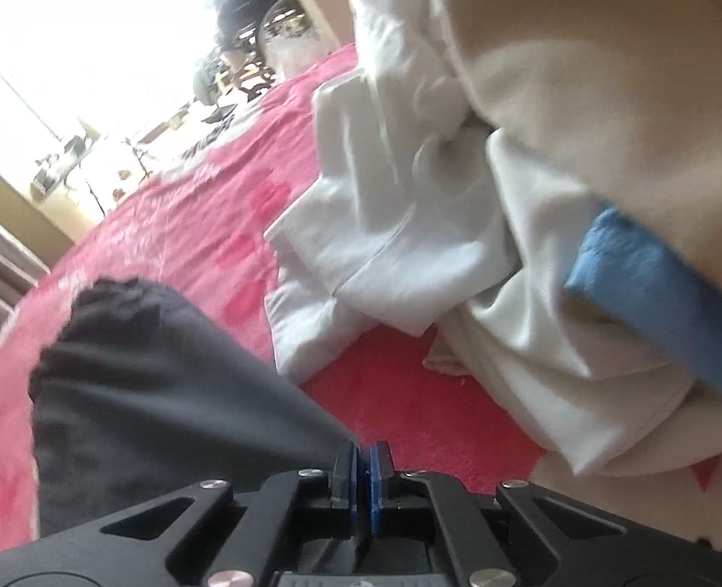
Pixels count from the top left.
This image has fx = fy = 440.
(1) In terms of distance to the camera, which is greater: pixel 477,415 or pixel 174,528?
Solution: Pixel 477,415.
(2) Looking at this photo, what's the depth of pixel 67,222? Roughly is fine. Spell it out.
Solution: One thousand seven hundred eighty-two millimetres.
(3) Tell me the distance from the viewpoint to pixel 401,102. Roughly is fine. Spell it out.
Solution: Two hundred four millimetres.
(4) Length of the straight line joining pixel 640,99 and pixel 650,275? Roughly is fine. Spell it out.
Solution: Forty-six millimetres.
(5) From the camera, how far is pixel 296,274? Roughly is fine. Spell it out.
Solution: Three hundred twenty-nine millimetres.
